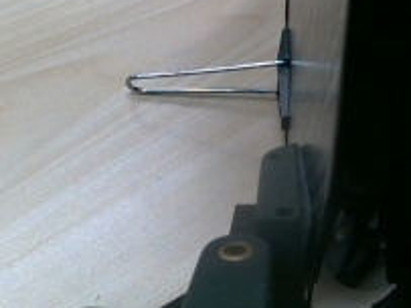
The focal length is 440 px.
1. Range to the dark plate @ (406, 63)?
Somewhere near 4.6 cm.
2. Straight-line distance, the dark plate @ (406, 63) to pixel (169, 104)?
Straight line: 17.3 cm.
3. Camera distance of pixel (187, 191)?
19.8 cm from the camera.
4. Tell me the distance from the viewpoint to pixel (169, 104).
21.3 cm or so.
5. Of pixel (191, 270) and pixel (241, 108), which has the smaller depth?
pixel (191, 270)
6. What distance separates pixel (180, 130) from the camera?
Depth: 20.9 cm.
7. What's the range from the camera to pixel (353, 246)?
Looks like 6.4 cm.
